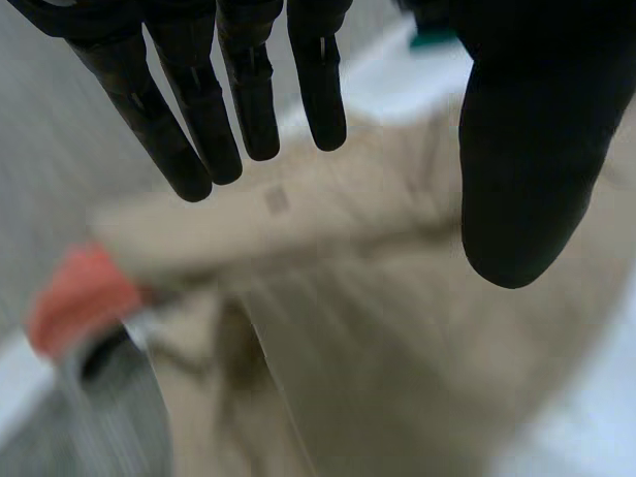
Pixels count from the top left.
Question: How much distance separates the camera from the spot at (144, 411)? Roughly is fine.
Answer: 12 in

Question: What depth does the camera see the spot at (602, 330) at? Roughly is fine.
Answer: 9 in

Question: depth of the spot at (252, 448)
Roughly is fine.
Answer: 9 in

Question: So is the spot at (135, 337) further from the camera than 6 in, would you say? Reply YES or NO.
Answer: YES

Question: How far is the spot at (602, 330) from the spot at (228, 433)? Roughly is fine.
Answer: 9 in

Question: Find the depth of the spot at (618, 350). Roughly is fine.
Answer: 9 in

